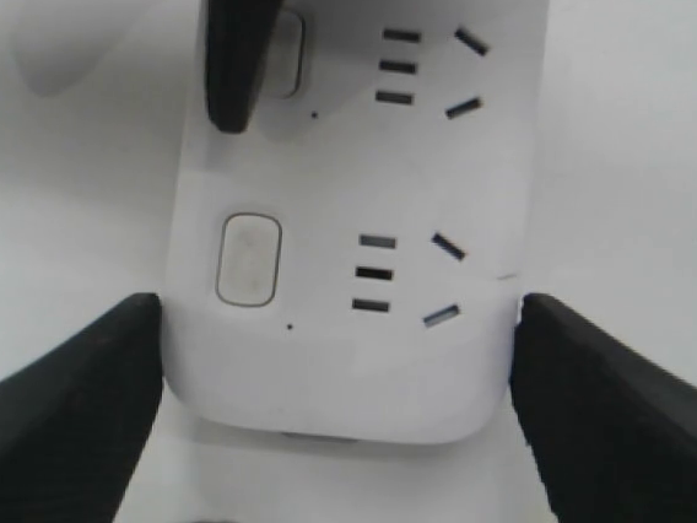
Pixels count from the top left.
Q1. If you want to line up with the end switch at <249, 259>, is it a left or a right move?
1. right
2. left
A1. 2

